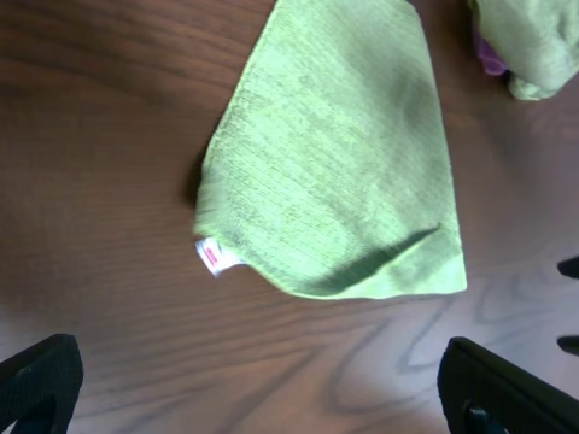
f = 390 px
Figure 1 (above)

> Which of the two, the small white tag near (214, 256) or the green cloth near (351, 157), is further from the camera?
The green cloth
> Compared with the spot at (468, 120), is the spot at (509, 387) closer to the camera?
Yes
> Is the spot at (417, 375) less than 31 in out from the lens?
Yes
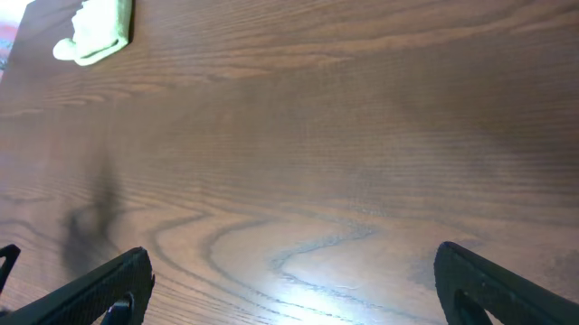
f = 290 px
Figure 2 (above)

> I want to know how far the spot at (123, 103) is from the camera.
Approx. 19.5 in
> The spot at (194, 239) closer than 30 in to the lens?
Yes
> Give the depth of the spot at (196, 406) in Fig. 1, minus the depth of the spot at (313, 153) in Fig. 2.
-2.9 in
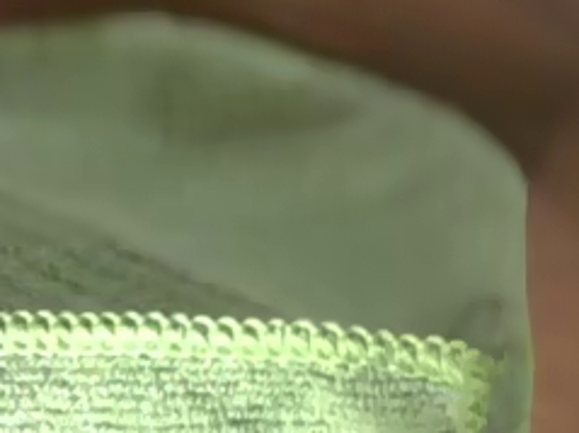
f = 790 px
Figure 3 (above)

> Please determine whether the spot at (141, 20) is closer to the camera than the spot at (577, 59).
No
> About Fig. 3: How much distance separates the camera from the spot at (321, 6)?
Approx. 13.0 in
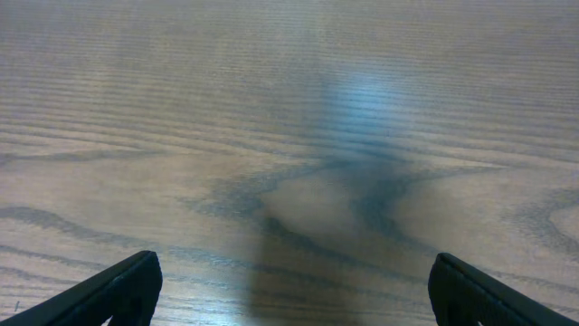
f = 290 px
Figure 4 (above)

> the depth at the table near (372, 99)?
Approx. 9.2 in
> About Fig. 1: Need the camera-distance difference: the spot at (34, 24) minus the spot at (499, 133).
Approx. -12.7 in
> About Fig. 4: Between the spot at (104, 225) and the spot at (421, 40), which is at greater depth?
The spot at (421, 40)
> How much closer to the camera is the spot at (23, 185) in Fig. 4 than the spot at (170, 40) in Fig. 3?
4.9 in
